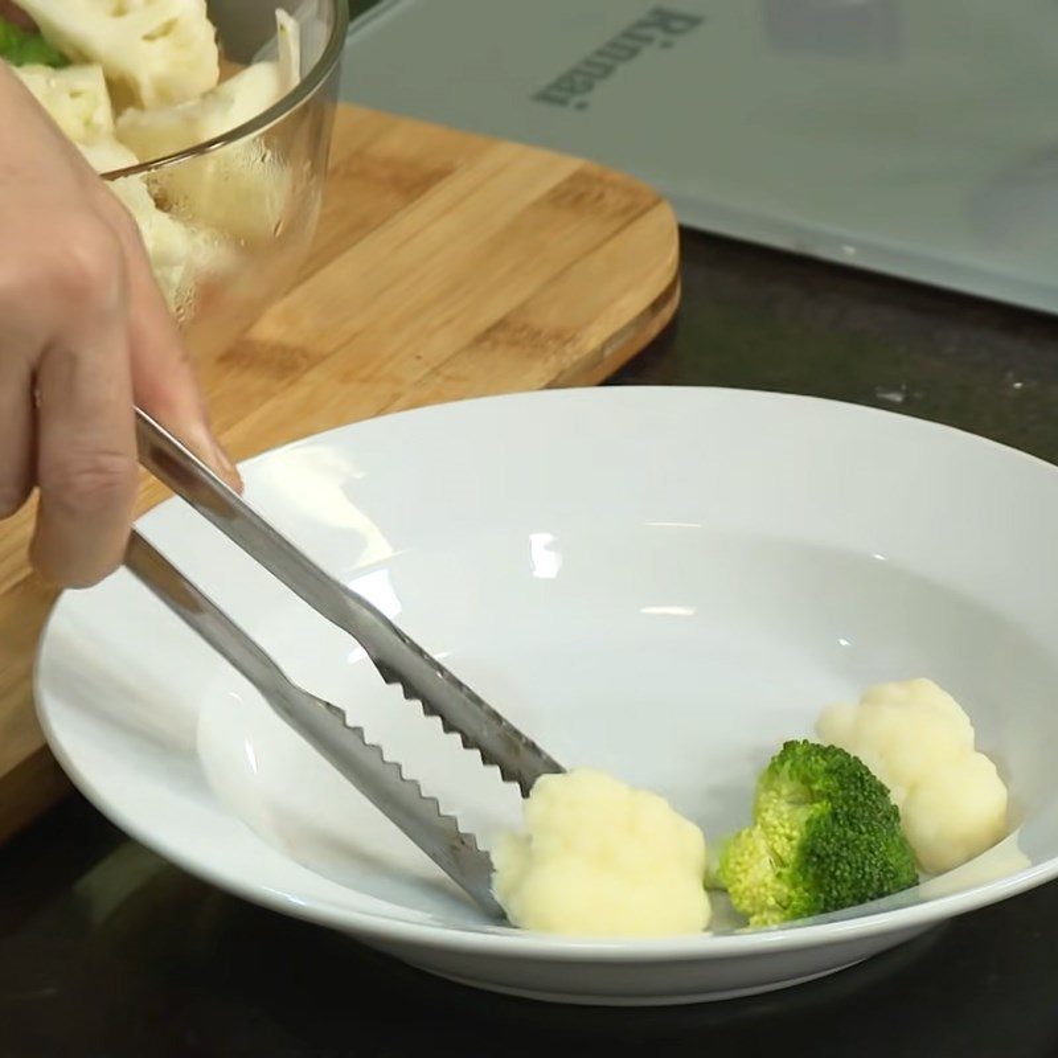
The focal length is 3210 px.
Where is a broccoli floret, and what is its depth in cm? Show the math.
Position in the image: (816, 840)
Opposite edges: (732, 901), (885, 787)
Apparent size = sqrt((885 - 732)^2 + (901 - 787)^2) = 191 px
Physical size: about 4.4 cm
Depth = focal length * physical size / apparent size = 3210 * 4.4 / 191 = 73.9 cm
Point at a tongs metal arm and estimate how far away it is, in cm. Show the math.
Position in the image: (347, 612)
Opposite edges: (136, 430), (537, 775)
Apparent size = sqrt((537 - 136)^2 + (775 - 430)^2) = 529 px
Physical size: about 12.5 cm
Depth = focal length * physical size / apparent size = 3210 * 12.5 / 529 = 75.9 cm
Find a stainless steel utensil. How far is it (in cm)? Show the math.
Position in the image: (374, 644)
Opposite edges: (136, 414), (497, 914)
Apparent size = sqrt((497 - 136)^2 + (914 - 414)^2) = 617 px
Physical size: about 14.6 cm
Depth = focal length * physical size / apparent size = 3210 * 14.6 / 617 = 76.0 cm
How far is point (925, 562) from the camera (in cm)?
84.3
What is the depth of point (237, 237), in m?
0.94
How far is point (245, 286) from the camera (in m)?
0.95
